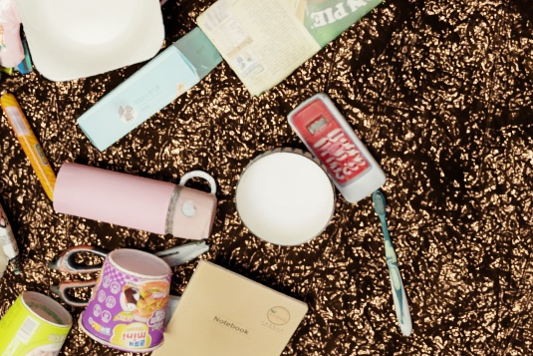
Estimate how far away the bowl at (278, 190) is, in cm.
109.1
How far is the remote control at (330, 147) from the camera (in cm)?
108.6
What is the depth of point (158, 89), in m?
1.042
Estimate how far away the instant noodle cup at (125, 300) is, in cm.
114.3
